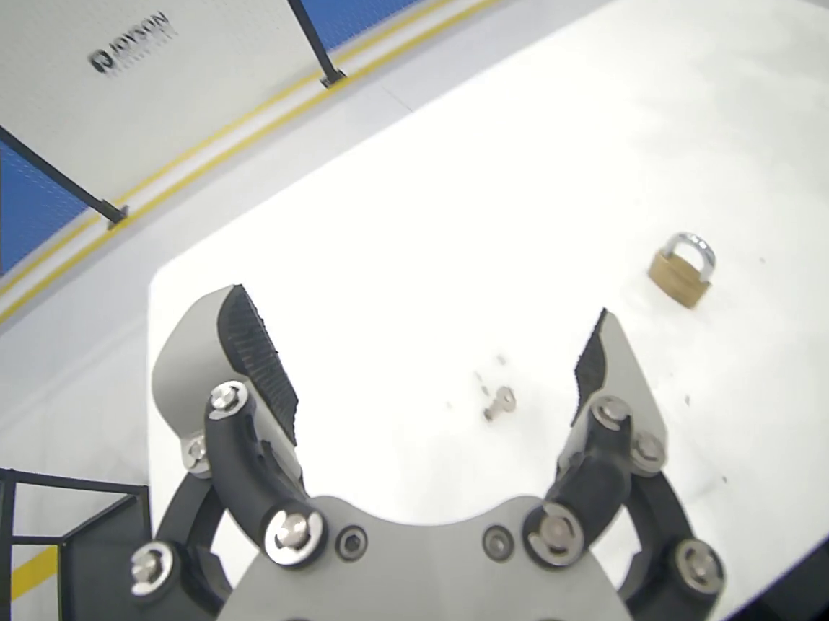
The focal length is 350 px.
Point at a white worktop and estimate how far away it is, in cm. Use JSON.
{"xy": [578, 97], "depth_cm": 42.1}
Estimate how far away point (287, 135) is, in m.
1.752
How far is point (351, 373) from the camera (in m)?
0.317
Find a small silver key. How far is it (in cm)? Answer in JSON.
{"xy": [499, 402], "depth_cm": 27.2}
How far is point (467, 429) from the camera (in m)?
0.268
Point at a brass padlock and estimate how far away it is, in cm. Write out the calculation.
Pixel: (682, 269)
Edge pixels: (660, 249), (709, 284)
Apparent span = √((709 − 660)² + (284 − 249)²) = 60 px
Physical span ≈ 4.2 cm
Distance = focal length × physical span / apparent span = 350 × 4.2 / 60 = 24.5 cm
